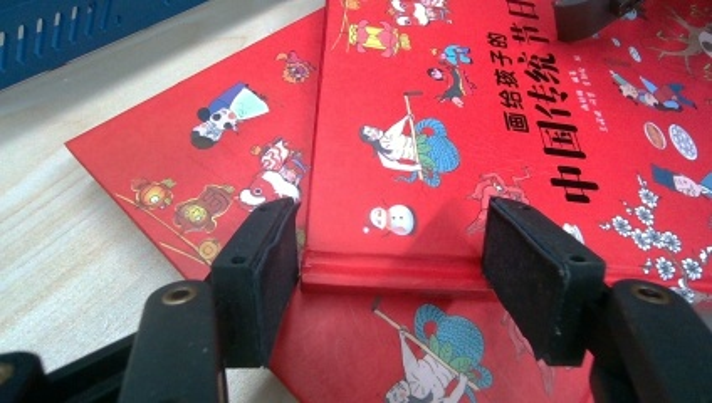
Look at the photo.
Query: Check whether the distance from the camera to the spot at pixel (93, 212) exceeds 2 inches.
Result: yes
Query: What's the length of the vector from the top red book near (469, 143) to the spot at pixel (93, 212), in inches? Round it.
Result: That's roughly 5 inches.
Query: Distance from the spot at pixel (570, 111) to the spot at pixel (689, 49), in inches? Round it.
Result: Looks like 4 inches.
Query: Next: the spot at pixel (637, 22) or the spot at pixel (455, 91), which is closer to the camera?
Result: Should be the spot at pixel (455, 91).
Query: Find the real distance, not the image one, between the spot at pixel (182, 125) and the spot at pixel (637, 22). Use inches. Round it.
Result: My estimate is 8 inches.
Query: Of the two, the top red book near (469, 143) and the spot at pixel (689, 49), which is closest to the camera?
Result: The top red book near (469, 143), it seems.
